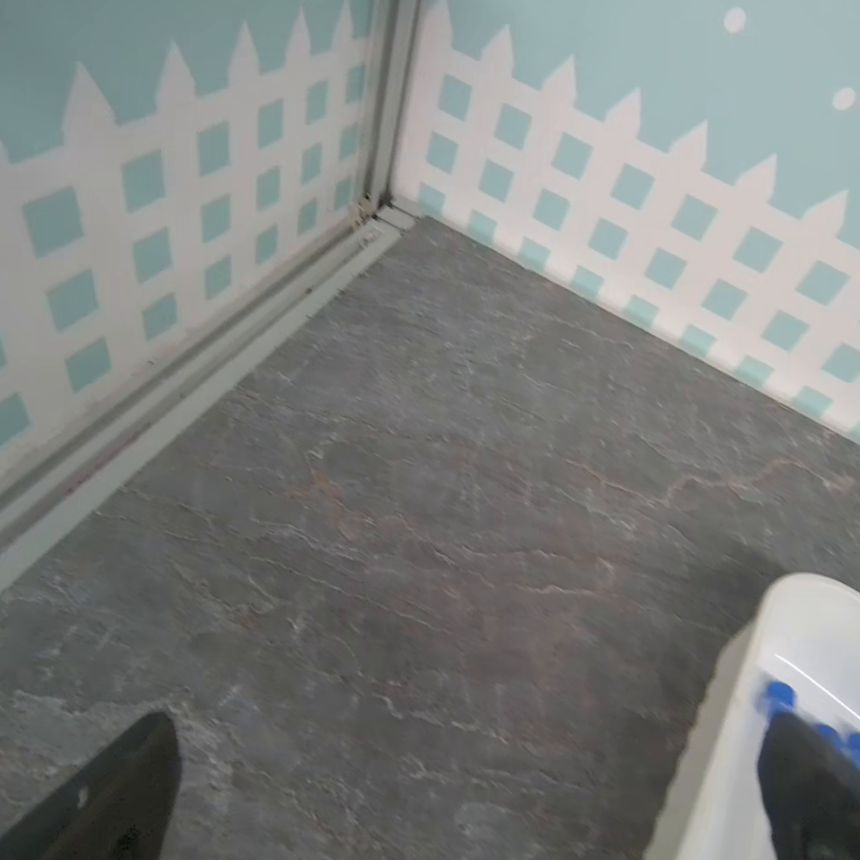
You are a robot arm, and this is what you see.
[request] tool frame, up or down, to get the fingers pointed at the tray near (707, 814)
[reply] Down
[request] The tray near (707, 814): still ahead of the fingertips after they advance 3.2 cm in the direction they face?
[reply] Yes
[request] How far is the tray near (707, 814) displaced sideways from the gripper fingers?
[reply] Right 10 cm
